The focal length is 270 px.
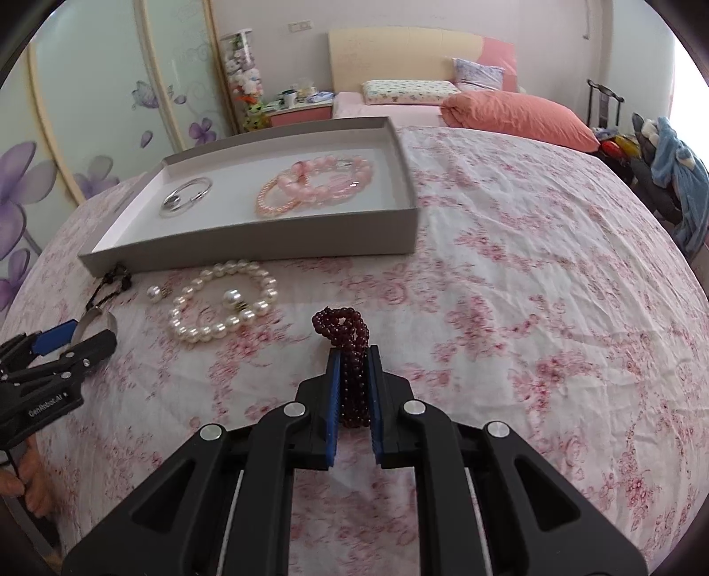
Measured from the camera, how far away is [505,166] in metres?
0.26

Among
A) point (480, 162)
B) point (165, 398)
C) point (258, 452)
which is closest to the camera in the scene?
point (258, 452)

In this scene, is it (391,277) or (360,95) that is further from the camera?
(360,95)

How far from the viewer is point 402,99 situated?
139.1 cm

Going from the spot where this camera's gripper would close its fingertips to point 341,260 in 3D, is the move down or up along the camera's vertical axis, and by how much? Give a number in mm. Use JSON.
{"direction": "up", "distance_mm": 54}

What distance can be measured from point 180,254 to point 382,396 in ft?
0.57

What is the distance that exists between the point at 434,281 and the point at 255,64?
7.632ft

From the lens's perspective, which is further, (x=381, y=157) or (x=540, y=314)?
(x=381, y=157)

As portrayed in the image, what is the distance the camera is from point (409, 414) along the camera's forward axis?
0.229ft

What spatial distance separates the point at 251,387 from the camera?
12.4cm

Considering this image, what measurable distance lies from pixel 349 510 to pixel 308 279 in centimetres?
12.9

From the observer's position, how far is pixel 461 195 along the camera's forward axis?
215 mm

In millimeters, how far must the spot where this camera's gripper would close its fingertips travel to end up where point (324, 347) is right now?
19

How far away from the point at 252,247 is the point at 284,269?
2.5cm

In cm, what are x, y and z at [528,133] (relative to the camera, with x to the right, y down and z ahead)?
(71.3, -63.3, 81.8)

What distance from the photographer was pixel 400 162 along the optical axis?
0.21 metres

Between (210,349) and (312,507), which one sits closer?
(312,507)

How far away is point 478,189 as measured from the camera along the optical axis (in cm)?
22.0

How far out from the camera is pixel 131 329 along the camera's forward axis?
150 millimetres

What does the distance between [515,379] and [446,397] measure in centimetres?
3.8

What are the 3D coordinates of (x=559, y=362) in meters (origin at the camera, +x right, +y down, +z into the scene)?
(0.111, 0.041, 0.114)

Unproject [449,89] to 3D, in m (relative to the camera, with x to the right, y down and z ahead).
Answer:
(0.640, -1.324, 1.394)

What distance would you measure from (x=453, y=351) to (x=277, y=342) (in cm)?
9.1

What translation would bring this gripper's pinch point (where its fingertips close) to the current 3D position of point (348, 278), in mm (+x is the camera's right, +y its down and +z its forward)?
(-5, -42, 35)

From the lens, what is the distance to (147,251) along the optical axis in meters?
0.17

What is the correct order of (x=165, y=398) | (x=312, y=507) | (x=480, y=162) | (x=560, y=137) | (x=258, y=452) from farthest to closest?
(x=560, y=137), (x=480, y=162), (x=165, y=398), (x=312, y=507), (x=258, y=452)

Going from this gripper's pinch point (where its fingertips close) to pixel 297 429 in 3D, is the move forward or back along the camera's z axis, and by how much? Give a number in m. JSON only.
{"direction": "back", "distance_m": 0.061}
